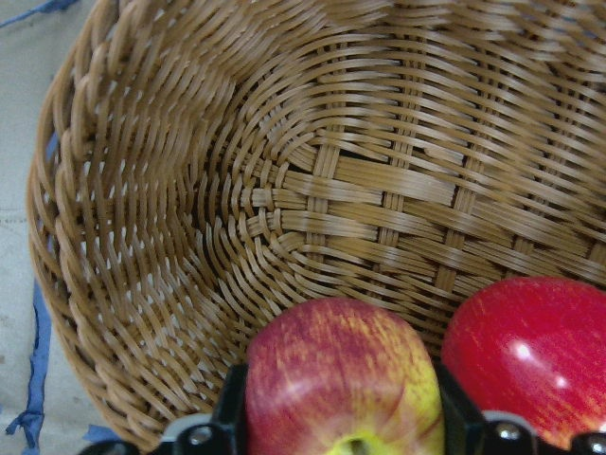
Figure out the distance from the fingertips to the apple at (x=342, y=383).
~3.4 cm
